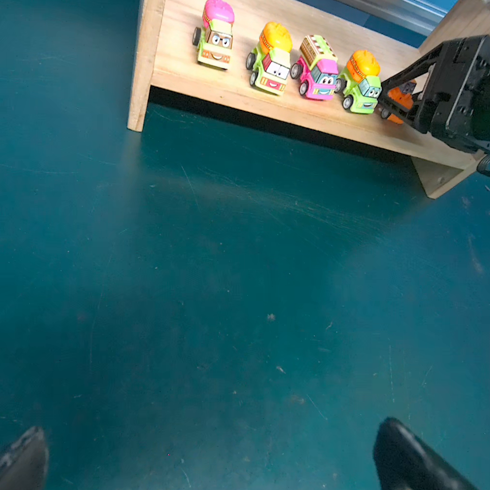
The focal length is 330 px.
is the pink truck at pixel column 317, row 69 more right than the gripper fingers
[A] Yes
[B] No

[A] Yes

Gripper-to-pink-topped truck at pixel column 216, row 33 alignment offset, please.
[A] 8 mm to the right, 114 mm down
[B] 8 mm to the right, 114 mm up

[B] 8 mm to the right, 114 mm up

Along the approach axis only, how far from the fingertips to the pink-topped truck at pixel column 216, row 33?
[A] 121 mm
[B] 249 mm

[B] 249 mm

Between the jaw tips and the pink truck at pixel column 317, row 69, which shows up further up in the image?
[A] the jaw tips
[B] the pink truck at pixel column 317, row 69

[B] the pink truck at pixel column 317, row 69

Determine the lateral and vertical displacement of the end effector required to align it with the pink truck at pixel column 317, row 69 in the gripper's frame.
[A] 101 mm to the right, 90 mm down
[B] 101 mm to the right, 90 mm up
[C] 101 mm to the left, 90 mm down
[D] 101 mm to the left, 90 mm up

[B] 101 mm to the right, 90 mm up

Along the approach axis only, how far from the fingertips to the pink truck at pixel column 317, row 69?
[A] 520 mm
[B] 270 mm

[B] 270 mm

